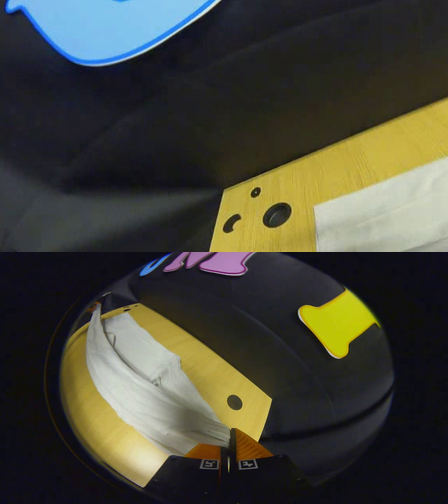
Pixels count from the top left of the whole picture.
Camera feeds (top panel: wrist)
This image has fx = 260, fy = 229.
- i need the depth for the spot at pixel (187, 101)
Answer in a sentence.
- The depth at the spot at pixel (187, 101) is 36.9 centimetres.
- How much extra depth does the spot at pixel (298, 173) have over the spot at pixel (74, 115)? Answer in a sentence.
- The depth gap between the spot at pixel (74, 115) and the farther spot at pixel (298, 173) is 6.9 centimetres.
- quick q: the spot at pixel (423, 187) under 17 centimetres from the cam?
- Nope.
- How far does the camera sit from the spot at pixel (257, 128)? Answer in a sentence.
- Relative to the camera, the spot at pixel (257, 128) sits at a depth of 40.8 centimetres.
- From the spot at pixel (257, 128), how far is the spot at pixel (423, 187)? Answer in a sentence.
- The 3D distance between the spot at pixel (257, 128) and the spot at pixel (423, 187) comes to 27.4 centimetres.
